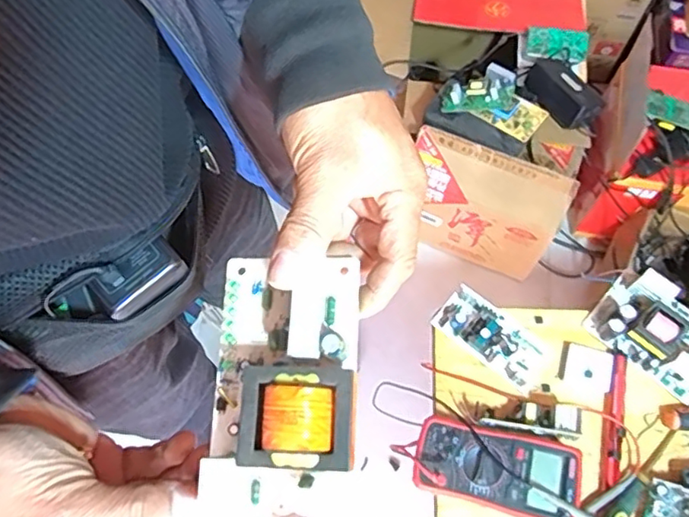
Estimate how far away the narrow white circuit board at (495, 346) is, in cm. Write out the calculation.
Opposite edges: (442, 304), (540, 378)
True span ≈ 15.7 cm
Apparent span = √((540 - 442)² + (378 - 304)²) = 123 px
Focal length ≈ 590 px
Depth = focal length · true span / apparent span = 590 · 15.7 / 123 = 75.3 cm
